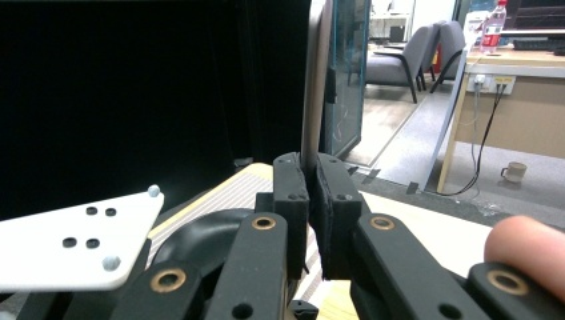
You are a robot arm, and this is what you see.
Looking at this photo, what's the depth of the surface at <232, 91>? (Unit: meters) A rough figure will do. Answer: 1.5 metres
Looking at this photo, what's the depth of the surface at <525, 99>? (Unit: meters) A rough figure will do. Answer: 1.3 metres
Looking at this photo, what's the depth of the surface at <169, 16>? (Unit: meters) A rough figure will do. Answer: 1.1 metres
Looking at this photo, what's the depth of the surface at <75, 128>? (Unit: meters) A rough figure will do. Answer: 1.0 metres
Looking at this photo, what's the depth of the surface at <347, 86>? (Unit: meters) A rough figure will do. Answer: 1.8 metres
